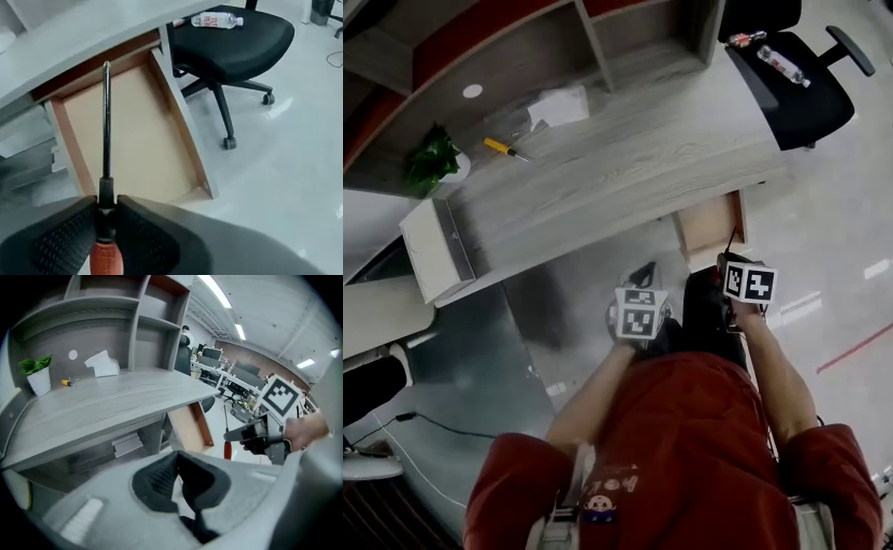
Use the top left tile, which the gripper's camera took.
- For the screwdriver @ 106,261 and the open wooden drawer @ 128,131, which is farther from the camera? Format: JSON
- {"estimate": "open wooden drawer"}
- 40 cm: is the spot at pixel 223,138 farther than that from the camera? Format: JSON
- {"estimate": true}
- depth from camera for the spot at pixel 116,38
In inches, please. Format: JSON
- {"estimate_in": 5.6}
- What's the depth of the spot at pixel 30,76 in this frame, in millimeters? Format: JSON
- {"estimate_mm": 124}
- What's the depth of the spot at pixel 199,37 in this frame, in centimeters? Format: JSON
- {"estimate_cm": 61.3}
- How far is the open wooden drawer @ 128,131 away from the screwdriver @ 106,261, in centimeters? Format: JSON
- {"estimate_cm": 20.6}
